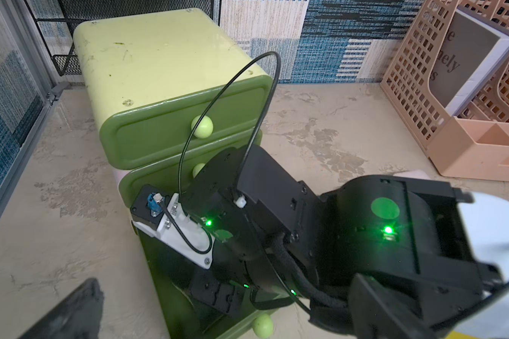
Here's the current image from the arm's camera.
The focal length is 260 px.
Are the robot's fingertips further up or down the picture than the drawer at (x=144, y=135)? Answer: In the picture, the robot's fingertips appear further down.
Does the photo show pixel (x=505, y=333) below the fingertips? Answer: Yes.
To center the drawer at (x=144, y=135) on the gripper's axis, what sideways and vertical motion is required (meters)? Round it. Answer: Move the gripper 0.09 meters to the left and 0.02 meters down.
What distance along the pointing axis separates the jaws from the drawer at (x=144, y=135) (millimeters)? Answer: 182 millimeters from the fingertips.
